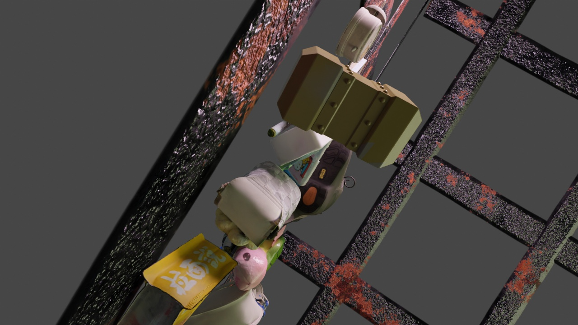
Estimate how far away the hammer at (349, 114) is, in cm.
71.3
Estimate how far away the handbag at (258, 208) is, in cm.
70.7
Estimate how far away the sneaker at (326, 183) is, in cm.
98.7
